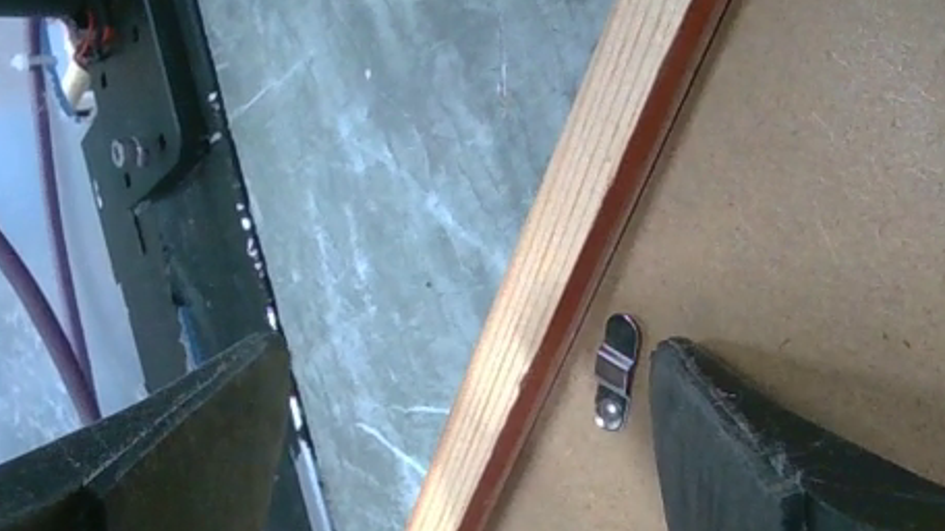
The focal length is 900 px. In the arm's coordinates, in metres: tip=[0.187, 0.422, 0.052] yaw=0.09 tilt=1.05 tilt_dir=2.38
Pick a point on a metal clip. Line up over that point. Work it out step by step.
Metal clip: pixel (618, 353)
Going straight down, the gripper lands at: (571, 333)
Gap right in the image ≈ 0.008 m
Gap up in the image ≈ -0.003 m
Image right, in the arm's axes = (cos(yaw), sin(yaw)) = (cos(0.09), sin(0.09)) = (0.996, 0.090)
Image up, in the arm's axes = (-sin(yaw), cos(yaw)) = (-0.090, 0.996)
Move = gap right · image right + gap up · image up = 0.008 · (0.996, 0.090) + (-0.003) · (-0.090, 0.996) = (0.008, -0.002) m
New position = tip + move = (0.187, 0.422) + (0.008, -0.002) = (0.195, 0.420) m
Length of the move = √(0.008² + (-0.002)²) = 0.008 m
Lined up to begin with (within 0.02 m)? 0.008 < 0.02, so yes
